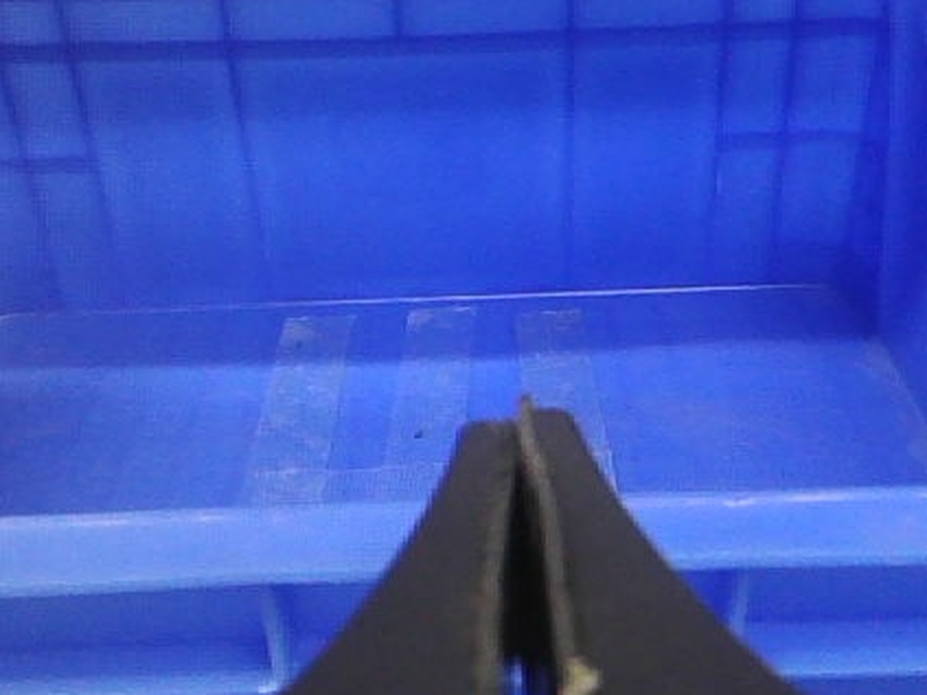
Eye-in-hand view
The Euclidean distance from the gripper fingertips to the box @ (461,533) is 3.0 cm.
